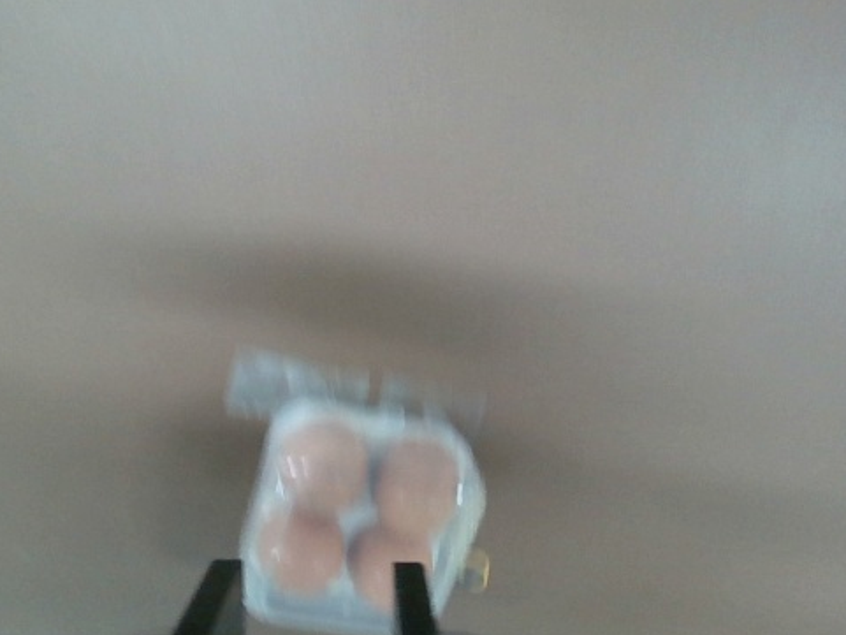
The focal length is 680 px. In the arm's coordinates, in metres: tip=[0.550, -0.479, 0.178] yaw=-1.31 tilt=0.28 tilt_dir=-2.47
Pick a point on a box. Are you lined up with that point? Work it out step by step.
Box: pixel (357, 521)
Where the gripper would land: (294, 345)
Gap right in the image ≈ 0.026 m
Gap up in the image ≈ -0.079 m
Image right, in the arm's axes = (cos(yaw), sin(yaw)) = (cos(-1.31), sin(-1.31)) = (0.258, -0.966)
Image up, in the arm's axes = (-sin(yaw), cos(yaw)) = (0.966, 0.258)
Move = gap right × image right + gap up × image up = 0.026 × (0.258, -0.966) + (-0.079) × (0.966, 0.258) = (-0.070, -0.045) m
Goal = tip + move = (0.550, -0.479) + (-0.070, -0.045) = (0.480, -0.524) m
Distance to move = √((-0.070)² + (-0.045)²) = 0.083 m
Lined up (within 0.02 m)? 0.083 ≥ 0.02, so no
